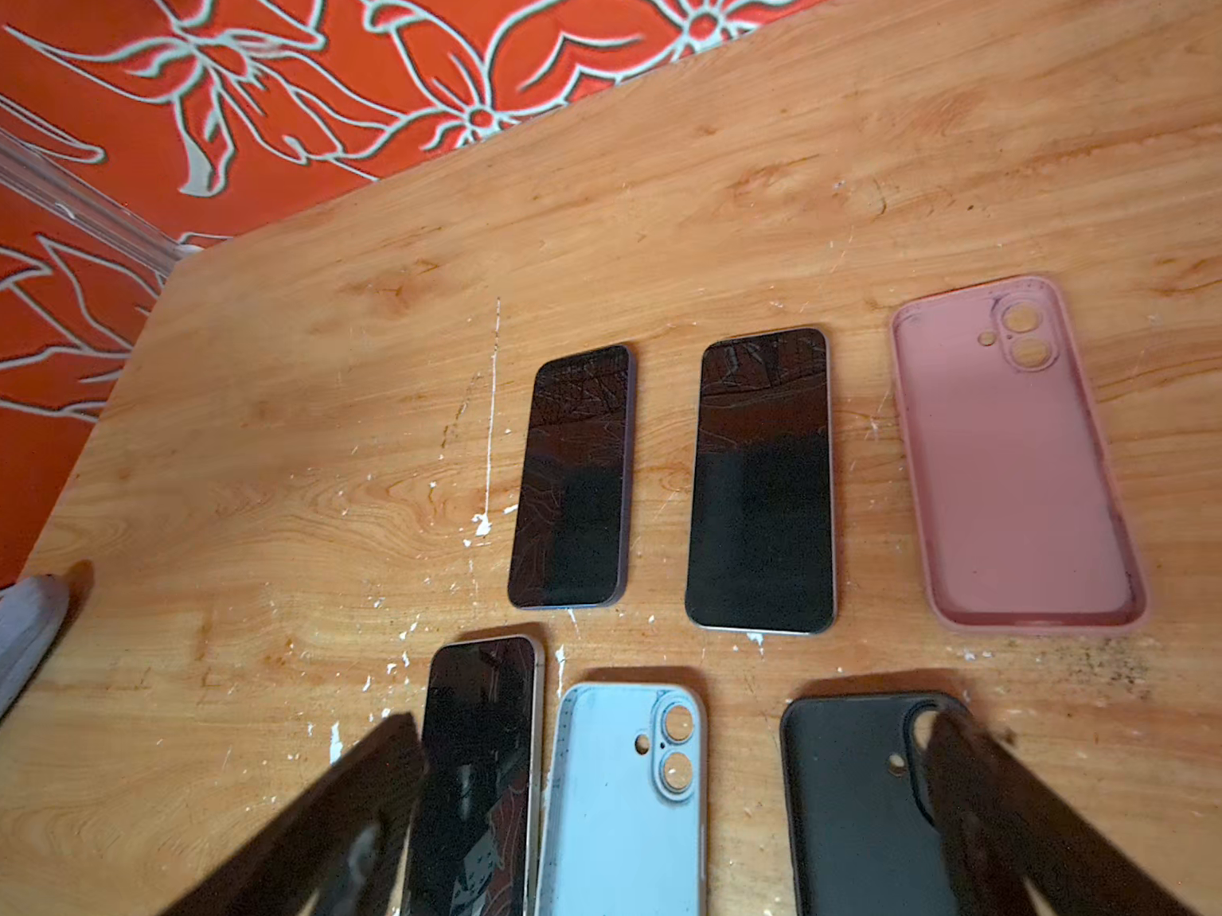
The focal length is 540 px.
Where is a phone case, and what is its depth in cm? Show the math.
Position in the image: (1028, 555)
Endpoints: (973, 286), (1044, 630)
Span in the image = √((1044 − 973)² + (630 − 286)²) = 351 px
Real span ≈ 15.1 cm
Depth = focal length × real span / span in the image = 540 × 15.1 / 351 = 23.2 cm
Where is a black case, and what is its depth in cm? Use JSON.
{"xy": [869, 874], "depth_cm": 19.6}
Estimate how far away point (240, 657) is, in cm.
36.6
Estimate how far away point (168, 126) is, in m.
0.554
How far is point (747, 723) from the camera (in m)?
0.235
